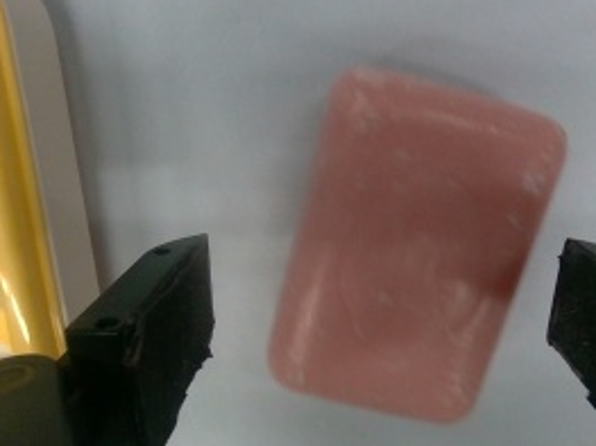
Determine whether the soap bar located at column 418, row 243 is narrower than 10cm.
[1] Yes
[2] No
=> 1
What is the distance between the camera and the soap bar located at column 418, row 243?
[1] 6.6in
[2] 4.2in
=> 2
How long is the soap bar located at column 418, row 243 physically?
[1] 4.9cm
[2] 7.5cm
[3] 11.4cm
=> 2
